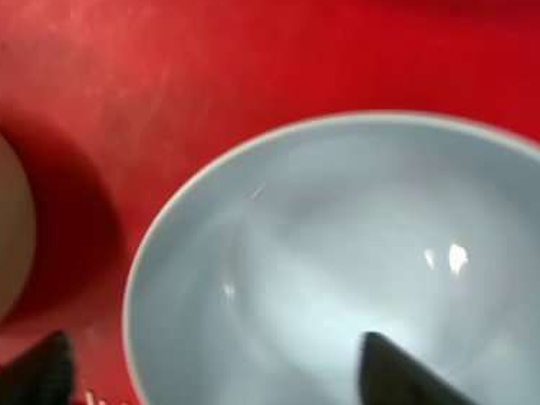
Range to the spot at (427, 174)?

155 mm

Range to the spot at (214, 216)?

151 mm

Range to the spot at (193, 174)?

168 mm

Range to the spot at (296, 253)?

164 mm

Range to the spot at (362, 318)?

163 mm

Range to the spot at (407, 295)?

161 mm

